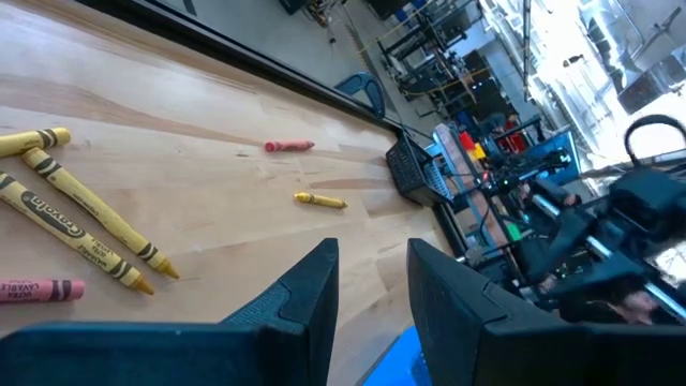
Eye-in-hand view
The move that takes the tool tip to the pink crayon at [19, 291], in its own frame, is 5.5 in left, 1.1 in down and 0.7 in forward.
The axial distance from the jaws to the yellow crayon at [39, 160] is 2.5 in.
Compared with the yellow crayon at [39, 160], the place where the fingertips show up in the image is lower.
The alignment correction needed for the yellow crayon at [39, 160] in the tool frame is 6.2 in left and 0.6 in up.
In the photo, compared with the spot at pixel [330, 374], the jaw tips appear higher.
